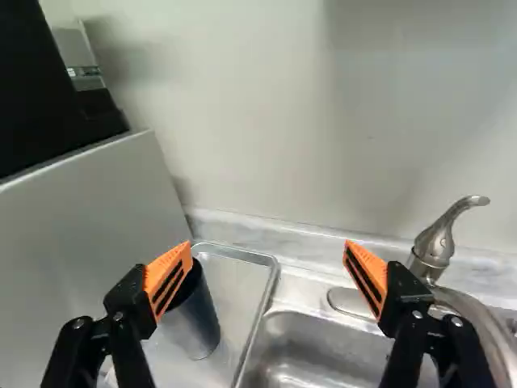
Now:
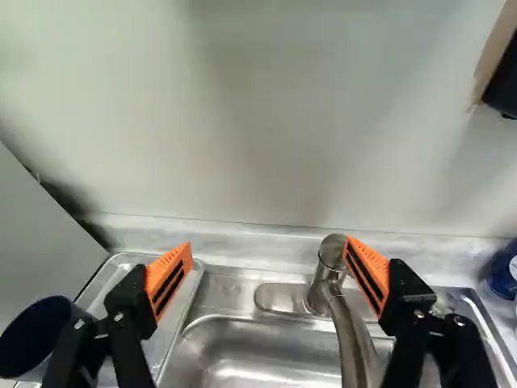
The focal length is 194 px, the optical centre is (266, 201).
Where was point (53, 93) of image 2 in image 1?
[199, 105]
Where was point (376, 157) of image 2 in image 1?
[467, 168]
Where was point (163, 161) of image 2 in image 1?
[266, 163]
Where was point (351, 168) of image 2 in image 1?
[441, 178]
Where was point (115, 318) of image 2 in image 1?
on the gripper
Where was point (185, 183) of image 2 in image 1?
[277, 183]
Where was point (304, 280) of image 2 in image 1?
hidden
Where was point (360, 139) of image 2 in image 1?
[454, 151]
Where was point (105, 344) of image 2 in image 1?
on the gripper
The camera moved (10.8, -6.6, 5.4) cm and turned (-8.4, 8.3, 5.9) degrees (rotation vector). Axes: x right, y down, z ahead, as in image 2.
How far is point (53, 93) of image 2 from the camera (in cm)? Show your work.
In image 1: (199, 105)
Lens distortion: too large to triangulate
Depth ≈ 27.3 cm
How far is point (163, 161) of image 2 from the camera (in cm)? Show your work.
In image 1: (266, 163)
Lens distortion: small
Without the rotation = (266, 163) rotated by (8.4, -8.3, -5.9) degrees = (231, 133)
Disparity in x = 231 - 163 = 68 px
Pixels from centre = 231 - 266 = -35 px
Depth = (focal length * move right - pixels from centre * move ahead) / disparity = (194 * 10.8 - (-35) * 5.4) / 68 = (2095.2 - (-189)) / 68 = 2284.2 / 68 = 33.6 cm
